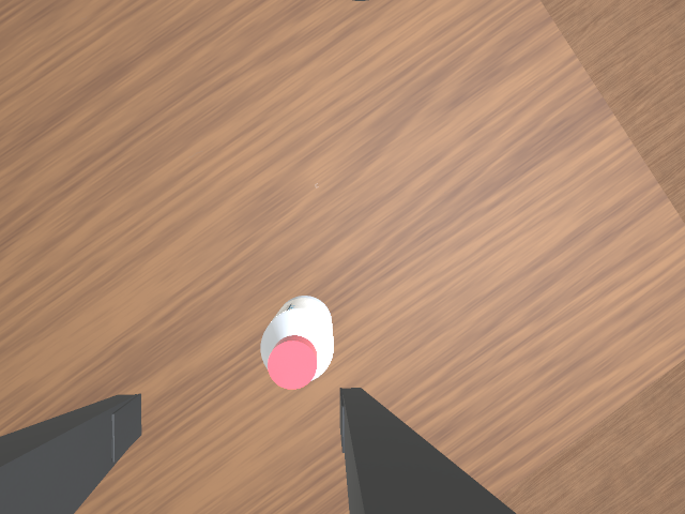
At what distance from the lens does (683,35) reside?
1.027 metres

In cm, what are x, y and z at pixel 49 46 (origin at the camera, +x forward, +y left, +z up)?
(30.7, 26.2, 18.9)

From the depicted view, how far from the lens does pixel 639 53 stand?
1.022 meters

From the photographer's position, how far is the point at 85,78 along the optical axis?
309mm

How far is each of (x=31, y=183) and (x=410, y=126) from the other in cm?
35.1

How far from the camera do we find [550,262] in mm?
335

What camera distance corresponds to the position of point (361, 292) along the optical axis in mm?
327

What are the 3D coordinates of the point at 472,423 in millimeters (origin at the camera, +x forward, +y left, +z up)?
(336, -128, -163)

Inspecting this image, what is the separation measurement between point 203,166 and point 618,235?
0.405 m

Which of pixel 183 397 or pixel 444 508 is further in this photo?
pixel 183 397

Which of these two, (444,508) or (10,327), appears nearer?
(444,508)

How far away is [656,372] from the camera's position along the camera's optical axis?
0.343 metres

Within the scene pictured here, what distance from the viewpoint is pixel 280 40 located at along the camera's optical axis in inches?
12.46

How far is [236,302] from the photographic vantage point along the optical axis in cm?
32.1

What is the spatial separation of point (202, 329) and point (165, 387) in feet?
0.211

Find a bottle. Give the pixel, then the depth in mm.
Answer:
[298, 343], 208 mm
